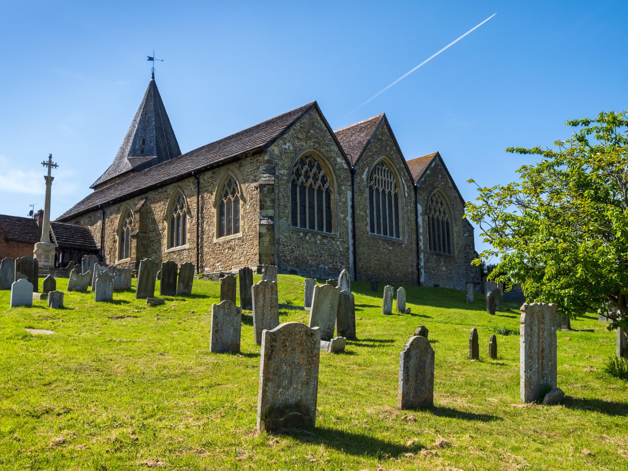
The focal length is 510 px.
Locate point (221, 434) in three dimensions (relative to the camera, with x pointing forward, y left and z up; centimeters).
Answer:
(538, 96, -209)

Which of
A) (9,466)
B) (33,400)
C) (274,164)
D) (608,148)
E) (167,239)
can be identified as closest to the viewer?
(9,466)

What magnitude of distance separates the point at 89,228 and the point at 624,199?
3244 centimetres

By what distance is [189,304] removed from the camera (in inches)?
602

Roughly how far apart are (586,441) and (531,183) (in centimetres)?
595

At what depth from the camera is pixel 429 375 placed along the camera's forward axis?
689 centimetres

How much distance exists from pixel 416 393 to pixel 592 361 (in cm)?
536

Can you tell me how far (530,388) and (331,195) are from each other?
720 inches

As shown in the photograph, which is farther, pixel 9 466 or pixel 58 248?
pixel 58 248

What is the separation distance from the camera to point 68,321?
12008mm

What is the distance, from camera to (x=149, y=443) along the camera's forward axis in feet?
16.7

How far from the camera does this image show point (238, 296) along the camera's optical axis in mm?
16922

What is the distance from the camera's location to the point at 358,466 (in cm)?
475

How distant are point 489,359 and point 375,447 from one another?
557 cm

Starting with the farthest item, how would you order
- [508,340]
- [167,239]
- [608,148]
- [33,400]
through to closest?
[167,239] → [508,340] → [608,148] → [33,400]

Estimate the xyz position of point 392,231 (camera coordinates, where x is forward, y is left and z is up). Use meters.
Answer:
(28.00, -4.28, 0.22)

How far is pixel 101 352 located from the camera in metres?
9.02

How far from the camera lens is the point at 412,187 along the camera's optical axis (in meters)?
29.7

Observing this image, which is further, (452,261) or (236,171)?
(452,261)

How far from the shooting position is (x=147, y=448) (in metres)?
4.97

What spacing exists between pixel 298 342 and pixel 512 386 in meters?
4.21

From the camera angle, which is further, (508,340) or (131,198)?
(131,198)

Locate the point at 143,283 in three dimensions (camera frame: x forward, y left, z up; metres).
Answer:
(15.85, 5.28, -1.49)
